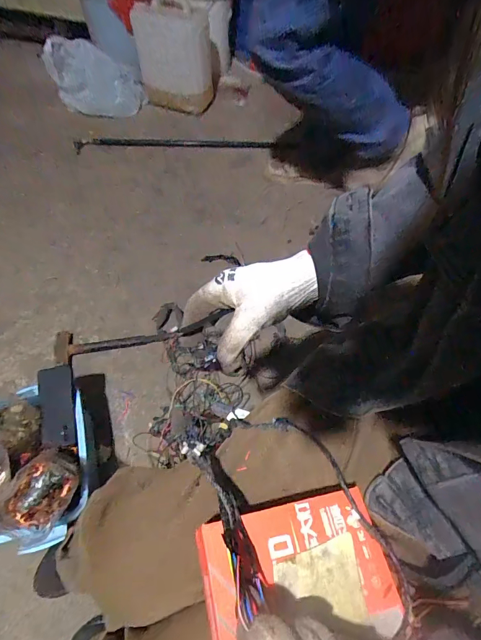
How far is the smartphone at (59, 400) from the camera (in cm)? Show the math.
Edge pixels: (55, 366), (59, 447)
True span parallel to the image plane: about 16.2 cm
Span in pixels = sqrt((59 - 55)^2 + (447 - 366)^2) = 81 px
Focal length: about 360 px
Distance from the camera = focal length * true span / span in pixels = 360 * 16.2 / 81 = 72.0 cm
